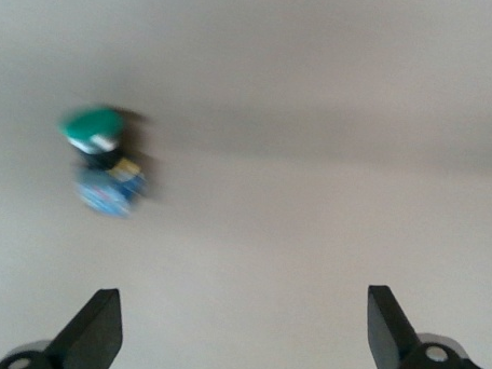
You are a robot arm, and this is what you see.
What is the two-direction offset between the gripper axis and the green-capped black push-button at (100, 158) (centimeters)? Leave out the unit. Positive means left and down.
(11.2, -3.7)
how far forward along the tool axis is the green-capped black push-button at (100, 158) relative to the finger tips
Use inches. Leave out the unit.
5.3
